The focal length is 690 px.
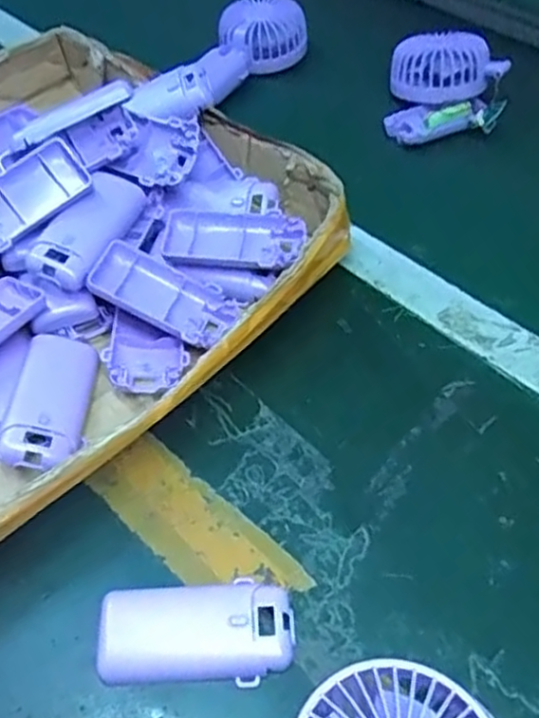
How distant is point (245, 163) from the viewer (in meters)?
0.543

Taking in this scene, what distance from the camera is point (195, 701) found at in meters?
0.321

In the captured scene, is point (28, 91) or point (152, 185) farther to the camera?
point (28, 91)

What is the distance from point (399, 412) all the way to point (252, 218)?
171 mm

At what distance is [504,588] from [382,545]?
0.213ft

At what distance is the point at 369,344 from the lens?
470 mm

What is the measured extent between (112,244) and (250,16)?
40.8 centimetres

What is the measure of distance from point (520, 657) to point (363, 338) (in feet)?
0.716

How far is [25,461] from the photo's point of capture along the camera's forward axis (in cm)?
37.4

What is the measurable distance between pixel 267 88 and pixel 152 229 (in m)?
0.304

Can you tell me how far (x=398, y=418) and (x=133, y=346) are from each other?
173 mm

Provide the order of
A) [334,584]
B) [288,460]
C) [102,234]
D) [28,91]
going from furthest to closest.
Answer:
[28,91]
[102,234]
[288,460]
[334,584]

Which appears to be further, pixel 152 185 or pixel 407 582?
pixel 152 185

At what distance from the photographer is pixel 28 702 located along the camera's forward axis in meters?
0.318

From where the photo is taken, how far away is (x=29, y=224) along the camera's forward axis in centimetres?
45.3

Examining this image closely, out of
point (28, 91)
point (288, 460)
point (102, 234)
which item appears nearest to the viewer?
point (288, 460)

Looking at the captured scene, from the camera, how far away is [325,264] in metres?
0.484

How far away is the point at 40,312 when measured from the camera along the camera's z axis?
1.429 feet

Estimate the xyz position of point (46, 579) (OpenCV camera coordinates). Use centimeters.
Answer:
(-11.7, 11.5, 35.9)

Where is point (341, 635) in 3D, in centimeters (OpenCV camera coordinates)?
(3.6, 13.8, 34.2)

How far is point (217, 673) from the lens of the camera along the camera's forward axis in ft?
1.067

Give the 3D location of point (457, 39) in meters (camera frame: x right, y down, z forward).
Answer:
(0.171, -0.291, 0.641)

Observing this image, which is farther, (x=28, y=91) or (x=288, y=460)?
(x=28, y=91)
